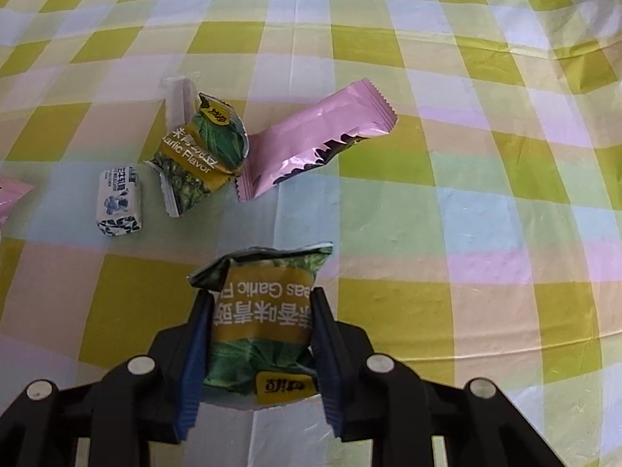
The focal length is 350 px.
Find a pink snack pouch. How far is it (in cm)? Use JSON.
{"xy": [302, 142], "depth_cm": 16.0}
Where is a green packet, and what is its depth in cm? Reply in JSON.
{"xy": [262, 315], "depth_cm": 10.5}
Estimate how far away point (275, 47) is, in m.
0.25
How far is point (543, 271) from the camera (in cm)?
14.6
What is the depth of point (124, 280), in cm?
15.4
